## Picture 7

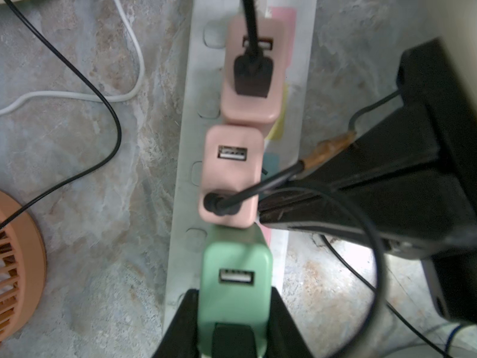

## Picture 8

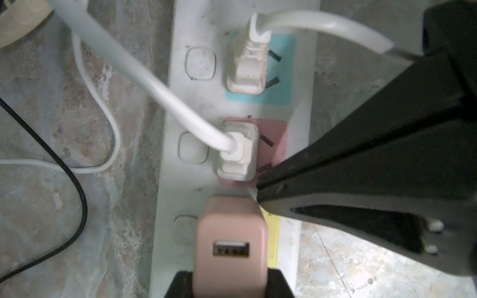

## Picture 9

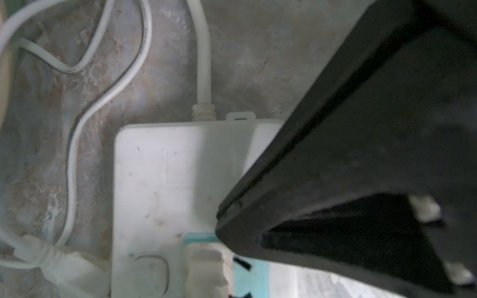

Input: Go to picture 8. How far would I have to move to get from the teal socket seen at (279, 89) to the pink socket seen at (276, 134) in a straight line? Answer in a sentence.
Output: The distance of the teal socket seen at (279, 89) from the pink socket seen at (276, 134) is about 2.2 cm.
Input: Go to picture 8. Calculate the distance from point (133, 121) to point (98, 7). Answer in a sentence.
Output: The Euclidean distance from point (133, 121) to point (98, 7) measures 7.4 cm.
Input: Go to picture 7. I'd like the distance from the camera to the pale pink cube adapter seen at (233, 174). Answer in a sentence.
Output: In camera coordinates, the pale pink cube adapter seen at (233, 174) has a depth of 8.1 cm.
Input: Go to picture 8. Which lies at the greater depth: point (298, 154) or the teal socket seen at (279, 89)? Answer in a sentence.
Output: Between point (298, 154) and the teal socket seen at (279, 89), the more distant from the lens is the teal socket seen at (279, 89).
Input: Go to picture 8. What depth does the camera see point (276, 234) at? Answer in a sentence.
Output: Point (276, 234) has a depth from the camera of 12.7 cm.
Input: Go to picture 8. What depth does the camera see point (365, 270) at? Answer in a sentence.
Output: The depth of point (365, 270) is 15.5 cm.
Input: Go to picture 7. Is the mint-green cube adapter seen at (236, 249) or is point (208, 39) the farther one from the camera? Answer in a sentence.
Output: Given the mint-green cube adapter seen at (236, 249) and point (208, 39), the farther one from the lens is point (208, 39).
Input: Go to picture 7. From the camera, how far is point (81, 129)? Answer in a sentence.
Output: Looking through the camera, point (81, 129) is about 16.5 cm away.
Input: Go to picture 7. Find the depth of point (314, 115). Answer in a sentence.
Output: The estimated depth of point (314, 115) from the camera is 15.5 cm.
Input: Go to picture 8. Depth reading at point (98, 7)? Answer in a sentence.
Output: Looking through the camera, point (98, 7) is about 15.1 cm away.
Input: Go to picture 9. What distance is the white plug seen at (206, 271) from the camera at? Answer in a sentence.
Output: The distance from the camera to the white plug seen at (206, 271) comes out to 9.4 cm.
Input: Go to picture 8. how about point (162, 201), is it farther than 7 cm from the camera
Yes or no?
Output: Yes
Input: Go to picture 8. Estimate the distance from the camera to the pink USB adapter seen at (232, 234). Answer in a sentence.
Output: The image puts the pink USB adapter seen at (232, 234) at a depth of 8.2 cm.
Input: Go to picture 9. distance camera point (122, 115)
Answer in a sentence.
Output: The distance from the camera to point (122, 115) is 14.0 cm.
